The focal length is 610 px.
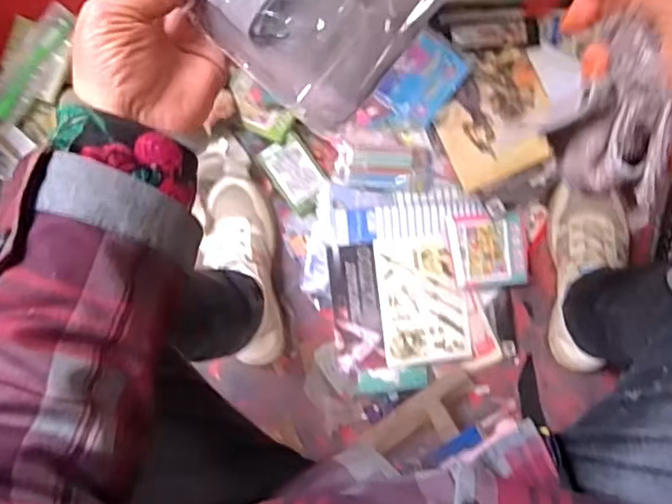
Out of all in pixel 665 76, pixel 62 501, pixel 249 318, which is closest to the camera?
pixel 665 76

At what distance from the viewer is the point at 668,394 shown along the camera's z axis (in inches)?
14.40

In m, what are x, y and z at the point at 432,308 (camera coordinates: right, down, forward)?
(0.123, 0.072, 0.769)

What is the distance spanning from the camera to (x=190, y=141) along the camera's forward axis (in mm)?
337

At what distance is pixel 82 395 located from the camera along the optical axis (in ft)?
0.956

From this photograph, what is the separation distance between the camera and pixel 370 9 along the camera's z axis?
0.308 meters

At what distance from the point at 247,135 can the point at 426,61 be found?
0.806 feet

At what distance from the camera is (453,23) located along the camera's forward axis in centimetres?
76.3

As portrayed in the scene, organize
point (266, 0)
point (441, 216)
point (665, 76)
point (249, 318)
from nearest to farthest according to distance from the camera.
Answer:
point (665, 76) < point (266, 0) < point (249, 318) < point (441, 216)

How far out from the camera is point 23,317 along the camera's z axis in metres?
0.288

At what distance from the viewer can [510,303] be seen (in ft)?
2.532

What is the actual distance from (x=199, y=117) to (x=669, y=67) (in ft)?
0.768

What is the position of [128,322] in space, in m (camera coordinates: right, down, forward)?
(-0.102, 0.035, 0.306)

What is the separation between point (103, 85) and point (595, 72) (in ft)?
0.801

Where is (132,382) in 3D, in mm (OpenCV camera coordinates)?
(-103, 67, 317)

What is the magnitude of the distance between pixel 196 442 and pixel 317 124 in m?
0.257

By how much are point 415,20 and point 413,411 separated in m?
0.562

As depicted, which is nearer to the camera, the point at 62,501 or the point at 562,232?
the point at 62,501

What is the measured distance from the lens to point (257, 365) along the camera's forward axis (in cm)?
79.7

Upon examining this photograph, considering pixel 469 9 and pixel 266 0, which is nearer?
pixel 266 0

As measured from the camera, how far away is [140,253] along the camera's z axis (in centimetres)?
31.0

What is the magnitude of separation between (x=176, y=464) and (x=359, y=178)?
44.0 centimetres

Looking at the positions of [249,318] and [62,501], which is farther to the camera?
[249,318]
